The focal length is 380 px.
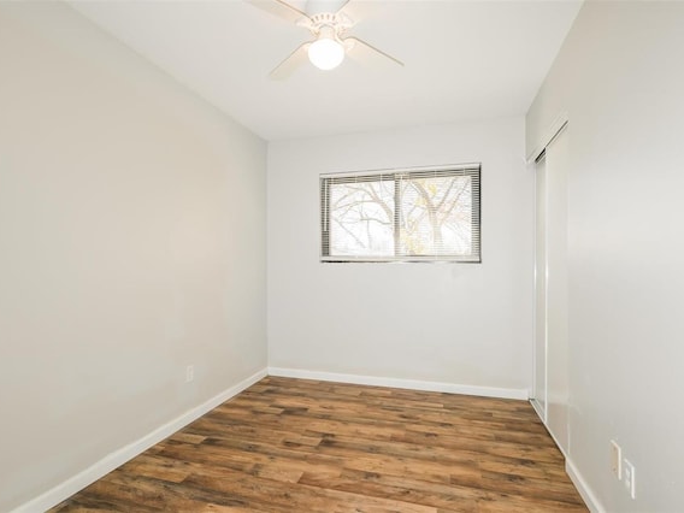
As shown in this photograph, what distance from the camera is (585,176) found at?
198 cm

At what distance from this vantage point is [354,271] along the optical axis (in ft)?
12.9

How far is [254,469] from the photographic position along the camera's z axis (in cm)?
227

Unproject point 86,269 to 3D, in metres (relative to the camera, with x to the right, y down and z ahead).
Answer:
(-1.41, 0.07, 2.06)

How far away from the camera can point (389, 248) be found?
152 inches

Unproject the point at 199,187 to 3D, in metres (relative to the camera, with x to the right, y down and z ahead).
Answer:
(-1.15, -0.56, 3.04)

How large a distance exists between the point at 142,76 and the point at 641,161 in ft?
8.93

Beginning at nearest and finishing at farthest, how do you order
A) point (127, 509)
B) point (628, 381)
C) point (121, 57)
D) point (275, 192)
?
1. point (628, 381)
2. point (127, 509)
3. point (121, 57)
4. point (275, 192)

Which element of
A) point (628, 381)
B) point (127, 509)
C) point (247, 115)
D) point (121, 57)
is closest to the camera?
point (628, 381)

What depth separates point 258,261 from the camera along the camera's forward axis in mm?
4014

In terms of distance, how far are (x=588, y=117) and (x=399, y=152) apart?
2.03 meters

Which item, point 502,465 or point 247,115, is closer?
point 502,465

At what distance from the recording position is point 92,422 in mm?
2106

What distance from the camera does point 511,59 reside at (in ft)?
8.34

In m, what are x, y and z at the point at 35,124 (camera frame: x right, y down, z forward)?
(-1.48, -0.64, 1.80)

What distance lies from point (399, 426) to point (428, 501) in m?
0.90

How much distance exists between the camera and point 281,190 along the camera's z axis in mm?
4170

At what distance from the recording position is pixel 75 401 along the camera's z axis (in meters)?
2.01

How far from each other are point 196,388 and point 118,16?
2550mm

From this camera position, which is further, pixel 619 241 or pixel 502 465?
pixel 502 465

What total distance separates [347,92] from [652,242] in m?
2.29

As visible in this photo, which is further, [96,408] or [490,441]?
[490,441]

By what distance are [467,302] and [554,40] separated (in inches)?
85.1
